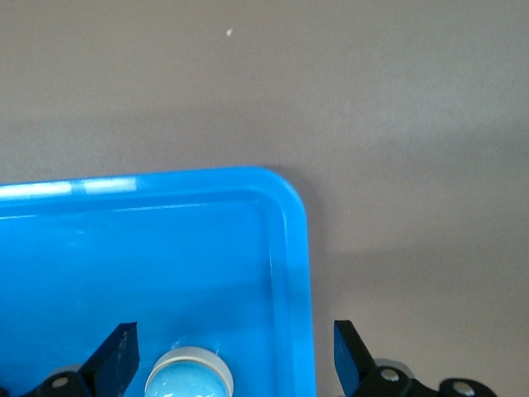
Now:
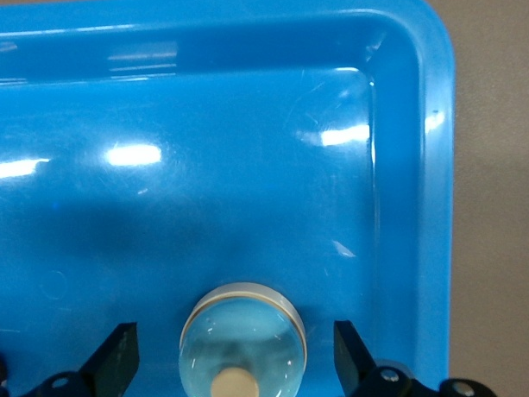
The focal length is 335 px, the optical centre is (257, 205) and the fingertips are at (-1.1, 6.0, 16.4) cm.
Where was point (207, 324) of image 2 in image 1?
[164, 383]
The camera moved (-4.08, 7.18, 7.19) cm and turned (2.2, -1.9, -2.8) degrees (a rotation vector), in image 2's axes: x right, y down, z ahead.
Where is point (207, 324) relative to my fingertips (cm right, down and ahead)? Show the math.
Match in image 1: (164, 383)
Lens distortion: small
Without the rotation = (164, 383) rotated by (-2.2, 1.9, 2.8) degrees = (165, 394)
Shift in y = 394 - 324 = 70 px
Pixels from centre = 394 - 205 = 189 px
Depth = (focal length * move down - pixels from centre * move ahead) / shift = (335 * 7.18 - 189 * 7.19) / 70 = (2405.3 - 1358.91) / 70 = 1046.39 / 70 = 14.9 cm
Right of the camera = (x - centre x) * depth / focal length = (207 - 257) * 14.9 / 335 = -2.2 cm
Down from the camera = (y - centre y) * depth / focal length = (324 - 205) * 14.9 / 335 = 5.3 cm
Offset = (right, down, depth) - fingertips = (-2.2, 5.3, 14.9) - (-1.1, 6.0, 16.4) = (-1.1, -0.7, -1.5) cm
Between the fingers? yes
